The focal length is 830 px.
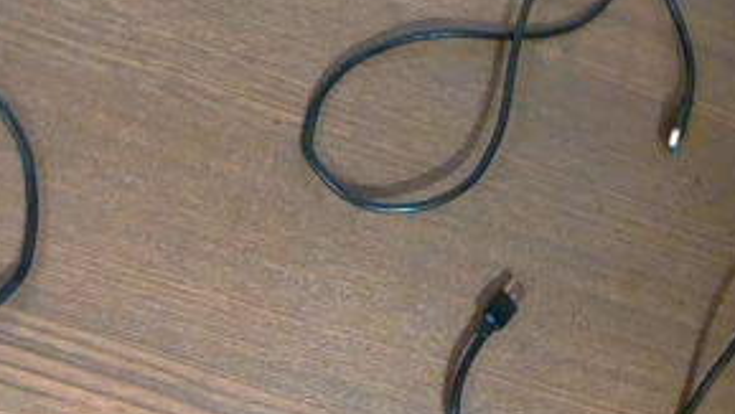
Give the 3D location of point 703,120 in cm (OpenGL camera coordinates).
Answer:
(22.3, 5.7, -56.0)

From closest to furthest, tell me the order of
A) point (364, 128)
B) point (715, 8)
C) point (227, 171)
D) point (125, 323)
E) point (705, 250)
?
point (125, 323) < point (227, 171) < point (364, 128) < point (705, 250) < point (715, 8)

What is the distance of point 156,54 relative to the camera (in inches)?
17.97

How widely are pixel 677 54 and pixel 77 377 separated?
432mm

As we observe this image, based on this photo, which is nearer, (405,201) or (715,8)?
(405,201)

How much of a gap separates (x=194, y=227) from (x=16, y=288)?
0.311ft

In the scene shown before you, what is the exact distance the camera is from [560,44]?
53.9cm

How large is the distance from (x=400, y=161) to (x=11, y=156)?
0.700 feet

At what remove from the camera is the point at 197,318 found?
431 mm

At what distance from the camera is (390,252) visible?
1.546ft

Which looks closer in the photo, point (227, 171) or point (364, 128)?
point (227, 171)

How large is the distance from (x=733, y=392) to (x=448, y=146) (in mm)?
238

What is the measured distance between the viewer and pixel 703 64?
57.0 cm

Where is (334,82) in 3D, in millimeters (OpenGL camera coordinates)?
(-20, 72, -481)

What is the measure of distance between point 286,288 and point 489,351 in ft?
0.407

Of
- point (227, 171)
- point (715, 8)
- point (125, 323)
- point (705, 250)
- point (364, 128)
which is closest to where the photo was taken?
point (125, 323)

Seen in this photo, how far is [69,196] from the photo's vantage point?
1.395ft

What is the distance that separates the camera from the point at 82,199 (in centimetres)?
42.7

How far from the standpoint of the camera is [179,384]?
1.380 feet

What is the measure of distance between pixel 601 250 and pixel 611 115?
3.54 inches

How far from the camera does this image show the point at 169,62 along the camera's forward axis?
457 mm

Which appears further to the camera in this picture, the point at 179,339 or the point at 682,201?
the point at 682,201

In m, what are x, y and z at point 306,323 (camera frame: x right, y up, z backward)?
(-0.033, -0.064, -0.448)
